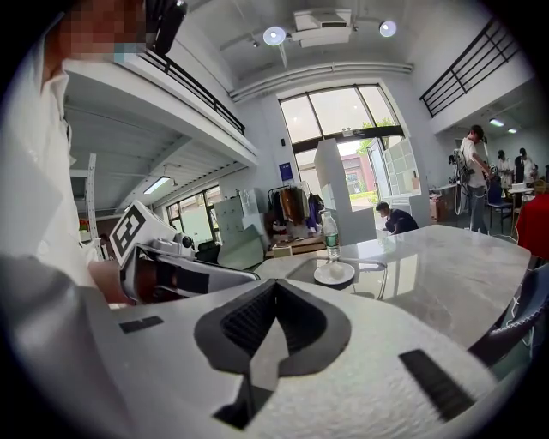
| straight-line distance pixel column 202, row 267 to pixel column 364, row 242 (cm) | 82.0 |
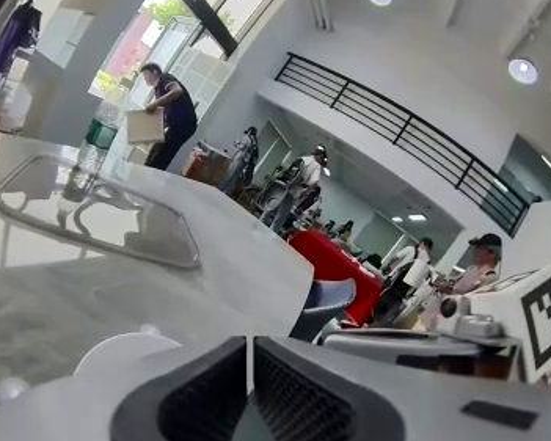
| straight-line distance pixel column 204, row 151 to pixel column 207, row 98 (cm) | 132.9 |
